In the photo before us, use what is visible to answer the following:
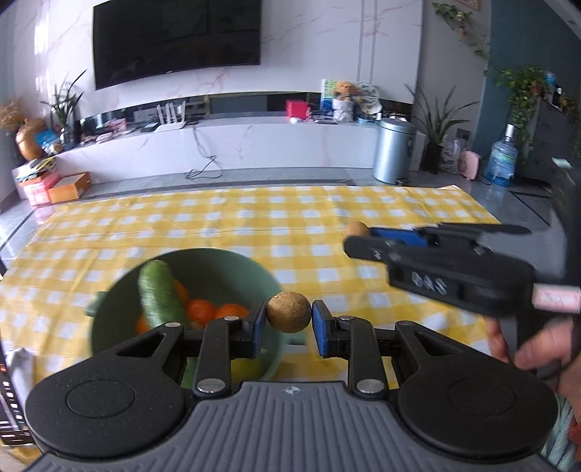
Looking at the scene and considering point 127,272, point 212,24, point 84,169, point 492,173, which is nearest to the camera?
point 127,272

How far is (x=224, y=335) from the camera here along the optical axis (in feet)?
0.289

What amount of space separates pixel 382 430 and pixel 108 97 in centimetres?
226.2

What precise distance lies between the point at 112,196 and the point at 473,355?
1.839 meters

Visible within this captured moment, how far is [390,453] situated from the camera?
0.124 feet

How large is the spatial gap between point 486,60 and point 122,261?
2.824 m

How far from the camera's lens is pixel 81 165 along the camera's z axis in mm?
1484

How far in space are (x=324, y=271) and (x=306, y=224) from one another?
12.5cm

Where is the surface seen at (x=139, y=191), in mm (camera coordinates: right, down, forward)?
(-945, -319, 1479)

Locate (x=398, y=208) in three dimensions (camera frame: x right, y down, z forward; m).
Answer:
(0.235, -0.074, 0.560)

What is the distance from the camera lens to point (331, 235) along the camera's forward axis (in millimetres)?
467

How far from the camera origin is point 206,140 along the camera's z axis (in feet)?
5.192

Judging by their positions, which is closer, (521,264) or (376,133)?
(521,264)

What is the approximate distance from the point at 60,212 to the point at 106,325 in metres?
0.537

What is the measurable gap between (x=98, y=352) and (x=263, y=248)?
29.3cm

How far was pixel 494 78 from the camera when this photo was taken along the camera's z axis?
1.586 meters

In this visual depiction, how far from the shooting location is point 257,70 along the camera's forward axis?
1561 mm

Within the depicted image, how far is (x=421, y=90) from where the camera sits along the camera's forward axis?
172.9 centimetres

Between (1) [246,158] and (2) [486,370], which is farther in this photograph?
(1) [246,158]

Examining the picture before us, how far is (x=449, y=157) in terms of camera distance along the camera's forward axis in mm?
1852

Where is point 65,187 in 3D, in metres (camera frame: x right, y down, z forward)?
(-1.564, -0.378, 1.366)

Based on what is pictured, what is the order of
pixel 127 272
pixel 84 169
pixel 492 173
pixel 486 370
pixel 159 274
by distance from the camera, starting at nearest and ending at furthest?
pixel 486 370, pixel 159 274, pixel 127 272, pixel 84 169, pixel 492 173

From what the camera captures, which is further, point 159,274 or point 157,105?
point 157,105
